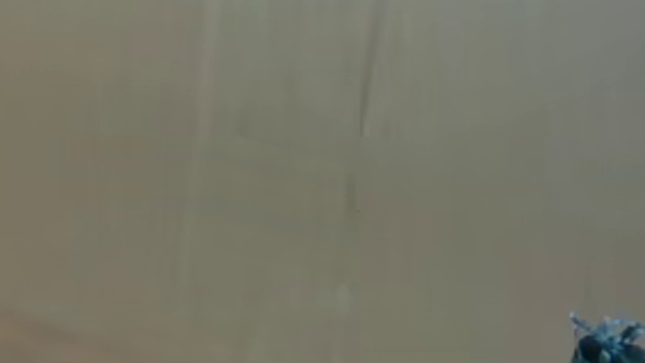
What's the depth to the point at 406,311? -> Roughly 60.2 centimeters.
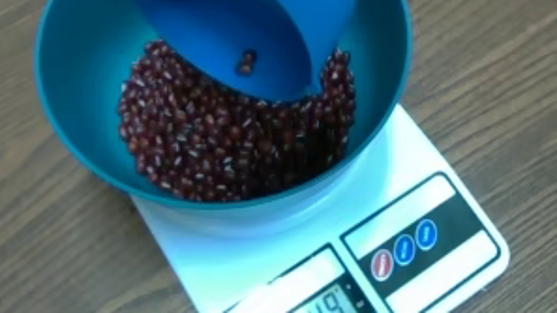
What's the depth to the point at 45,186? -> Roughly 36.4 centimeters.
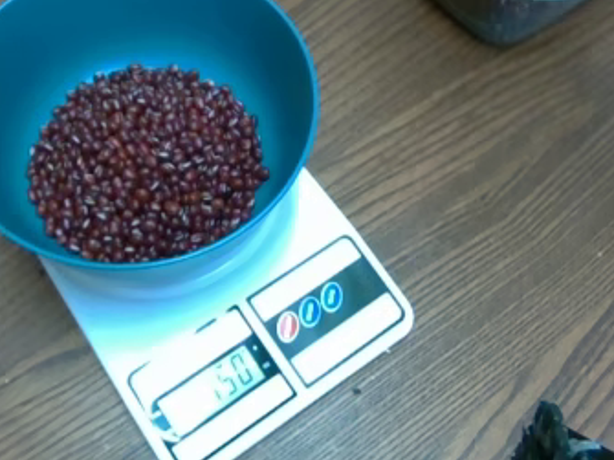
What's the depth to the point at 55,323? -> Roughly 31.6 centimeters.
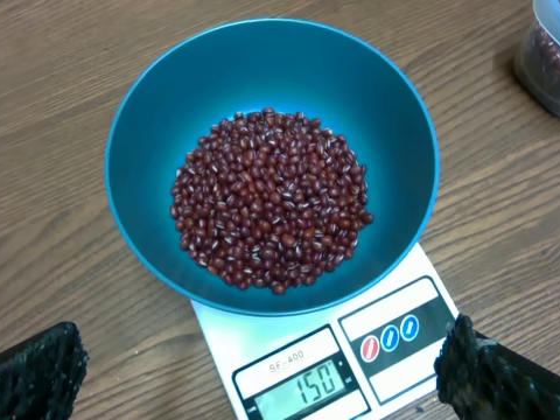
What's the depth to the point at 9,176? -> Roughly 29.8 centimeters.
